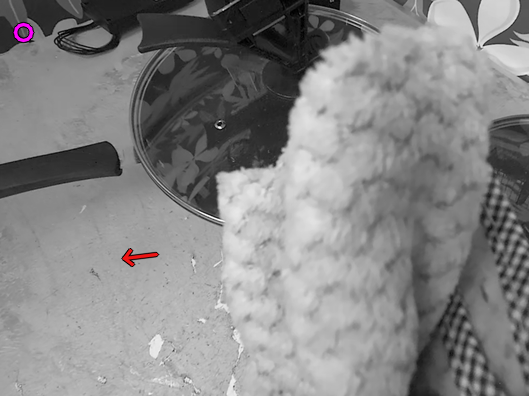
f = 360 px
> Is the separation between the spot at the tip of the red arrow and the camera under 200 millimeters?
no
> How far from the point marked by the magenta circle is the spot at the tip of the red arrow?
about 419 millimeters
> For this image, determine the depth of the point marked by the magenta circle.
about 624 millimeters
